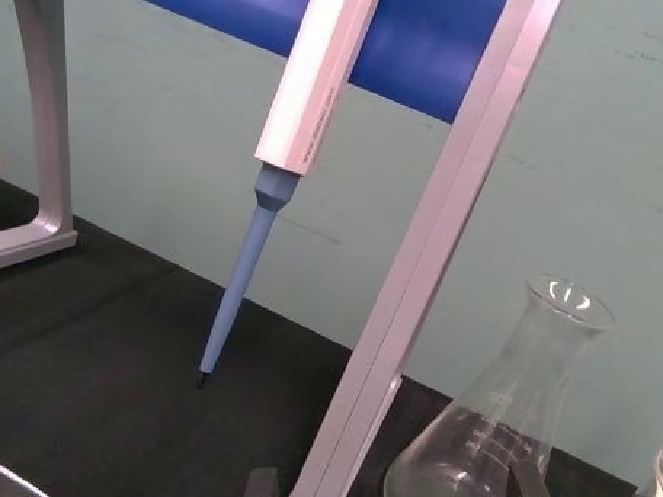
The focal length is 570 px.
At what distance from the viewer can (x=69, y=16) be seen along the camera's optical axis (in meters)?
0.78

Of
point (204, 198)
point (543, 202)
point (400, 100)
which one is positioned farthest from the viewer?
point (204, 198)

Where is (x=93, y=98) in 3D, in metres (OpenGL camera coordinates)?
(-0.320, 0.202, -0.799)

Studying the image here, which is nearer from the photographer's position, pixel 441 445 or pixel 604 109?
pixel 441 445

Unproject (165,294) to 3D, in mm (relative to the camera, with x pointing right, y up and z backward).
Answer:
(-126, -35, -440)

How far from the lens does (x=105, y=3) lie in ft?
2.47

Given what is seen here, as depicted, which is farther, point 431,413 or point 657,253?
point 657,253

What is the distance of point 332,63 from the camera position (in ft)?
0.77

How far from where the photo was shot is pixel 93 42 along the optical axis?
775 mm

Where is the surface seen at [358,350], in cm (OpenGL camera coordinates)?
(1.2, -4.6, -25.5)

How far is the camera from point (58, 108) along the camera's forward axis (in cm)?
39.4

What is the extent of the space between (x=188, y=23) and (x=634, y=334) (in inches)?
24.98

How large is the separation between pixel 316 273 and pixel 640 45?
1.429 feet

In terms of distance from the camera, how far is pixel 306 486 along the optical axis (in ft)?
0.87

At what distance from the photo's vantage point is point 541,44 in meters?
0.24

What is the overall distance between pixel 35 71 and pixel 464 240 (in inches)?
17.72

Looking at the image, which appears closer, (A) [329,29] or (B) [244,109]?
(A) [329,29]

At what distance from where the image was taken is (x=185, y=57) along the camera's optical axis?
2.397ft

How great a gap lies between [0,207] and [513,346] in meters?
0.43

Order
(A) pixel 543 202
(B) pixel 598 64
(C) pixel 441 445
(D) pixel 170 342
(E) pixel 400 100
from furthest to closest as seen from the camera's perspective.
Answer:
(A) pixel 543 202 → (B) pixel 598 64 → (D) pixel 170 342 → (C) pixel 441 445 → (E) pixel 400 100

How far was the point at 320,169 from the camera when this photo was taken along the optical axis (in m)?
0.70

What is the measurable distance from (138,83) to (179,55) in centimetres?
7.4

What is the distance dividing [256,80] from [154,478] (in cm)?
52.4
